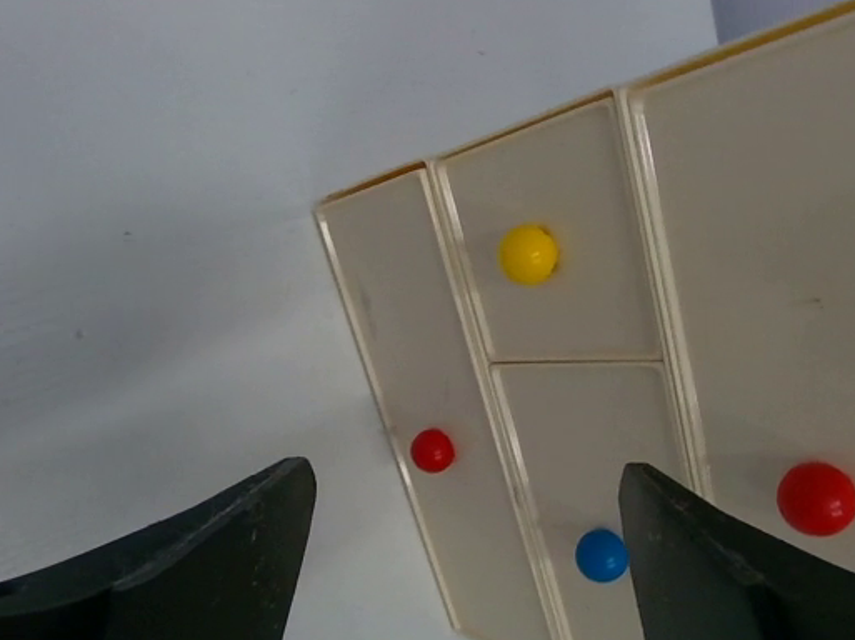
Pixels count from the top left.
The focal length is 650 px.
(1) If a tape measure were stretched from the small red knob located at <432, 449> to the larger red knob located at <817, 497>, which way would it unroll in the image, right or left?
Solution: right
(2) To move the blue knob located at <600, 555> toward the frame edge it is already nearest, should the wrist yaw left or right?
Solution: left
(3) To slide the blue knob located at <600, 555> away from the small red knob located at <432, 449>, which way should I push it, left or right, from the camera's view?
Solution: right
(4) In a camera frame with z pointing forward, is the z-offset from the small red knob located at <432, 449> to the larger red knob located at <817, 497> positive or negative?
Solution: negative
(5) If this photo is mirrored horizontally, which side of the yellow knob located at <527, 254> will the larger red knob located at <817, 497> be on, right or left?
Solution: left
